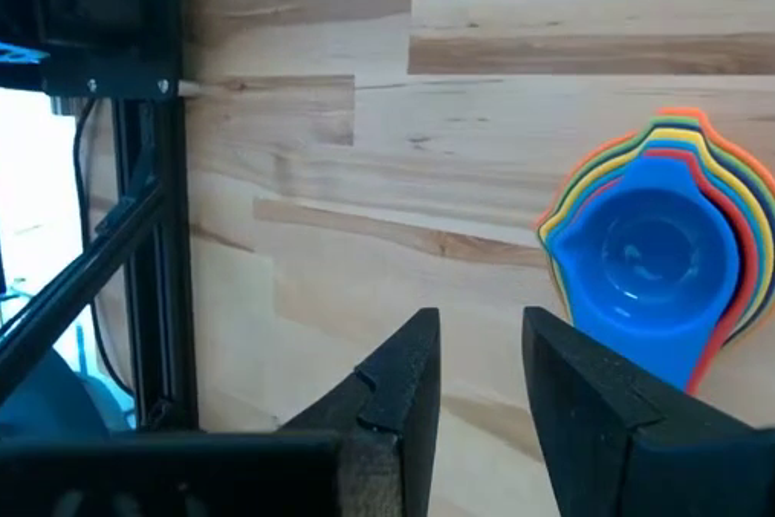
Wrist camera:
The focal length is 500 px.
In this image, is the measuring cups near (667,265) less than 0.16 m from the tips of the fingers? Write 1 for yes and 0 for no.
1
